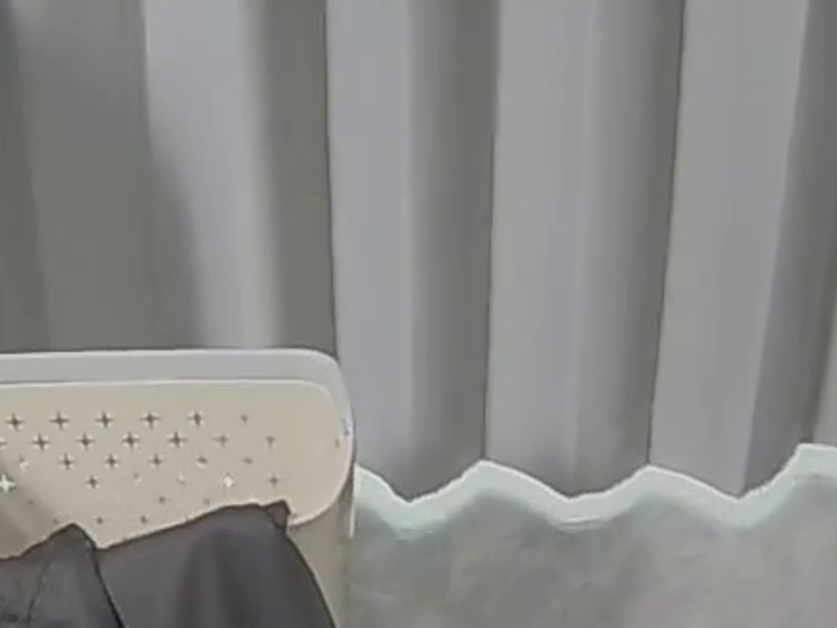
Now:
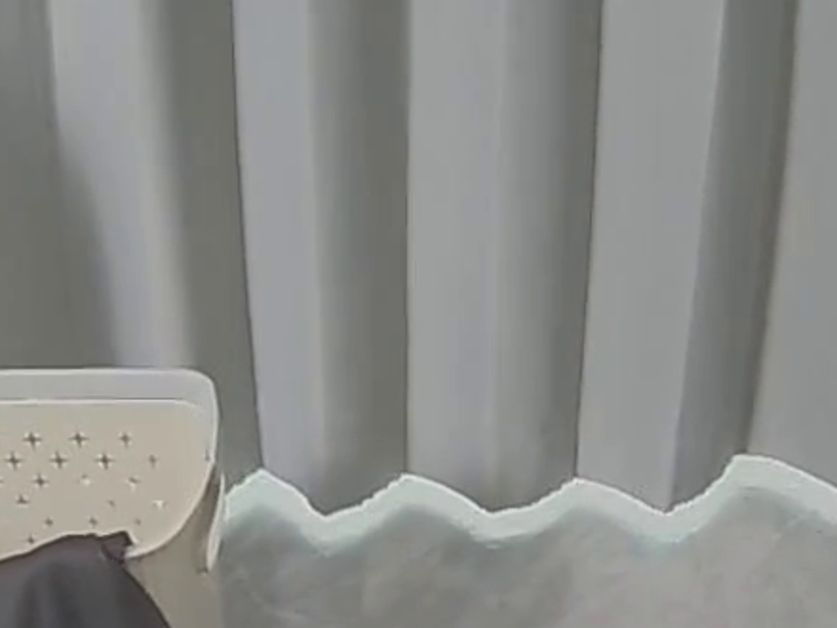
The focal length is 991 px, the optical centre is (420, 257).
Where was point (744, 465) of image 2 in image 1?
[810, 453]
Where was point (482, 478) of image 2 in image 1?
[560, 464]
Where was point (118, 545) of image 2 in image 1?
[279, 514]
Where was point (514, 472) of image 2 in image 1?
[592, 458]
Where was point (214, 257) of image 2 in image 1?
[304, 247]
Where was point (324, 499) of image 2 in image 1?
[407, 485]
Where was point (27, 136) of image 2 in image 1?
[120, 126]
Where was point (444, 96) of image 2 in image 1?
[533, 91]
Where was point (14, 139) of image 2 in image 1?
[107, 129]
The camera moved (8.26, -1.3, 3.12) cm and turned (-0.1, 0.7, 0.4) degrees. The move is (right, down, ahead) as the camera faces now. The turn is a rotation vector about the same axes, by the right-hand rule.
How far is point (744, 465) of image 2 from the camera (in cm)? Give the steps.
In image 1: (810, 453)
Lens distortion: too large to triangulate
Depth ≈ 123.4 cm
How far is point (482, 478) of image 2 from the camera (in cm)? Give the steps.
In image 1: (560, 464)
Lens distortion: small
Corrected for the turn = (560, 464) rotated by (0.1, -0.7, -0.4) degrees = (549, 461)
Shift in x = 549 − 482 = 67 px
Pixels from centre = 549 − 420 = 129 px
Depth = (focal length × move right − pixels from centre × move ahead) ÷ shift = (991 × 8.26 − 129 × 3.12) ÷ 67 = (8185.66 − 402.48) ÷ 67 = 7783.18 ÷ 67 = 116.2 cm
